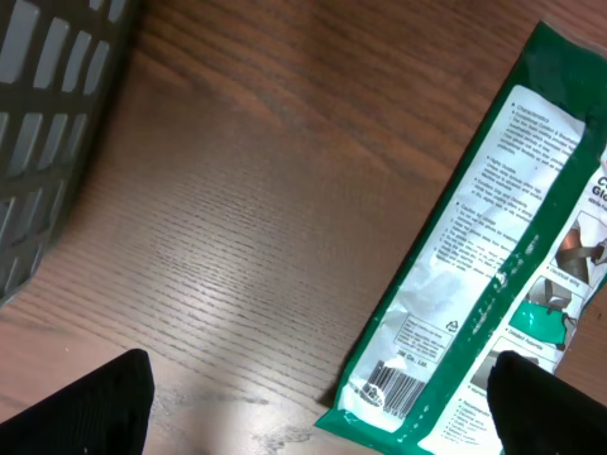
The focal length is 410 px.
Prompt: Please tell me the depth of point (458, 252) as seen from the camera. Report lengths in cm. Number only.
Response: 26.1

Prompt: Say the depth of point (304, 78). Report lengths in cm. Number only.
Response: 25.0

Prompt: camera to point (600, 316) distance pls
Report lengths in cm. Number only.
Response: 28.3

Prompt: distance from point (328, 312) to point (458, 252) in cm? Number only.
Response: 9.5

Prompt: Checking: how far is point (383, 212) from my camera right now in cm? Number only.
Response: 26.7

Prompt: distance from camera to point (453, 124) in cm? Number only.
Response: 25.6

